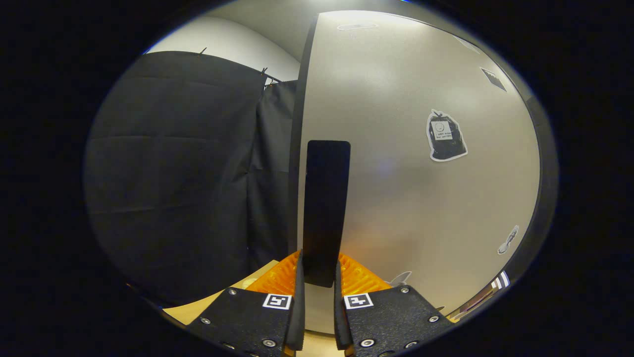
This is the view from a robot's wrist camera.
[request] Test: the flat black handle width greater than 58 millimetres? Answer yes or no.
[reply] No
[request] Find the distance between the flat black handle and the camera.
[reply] 118 millimetres
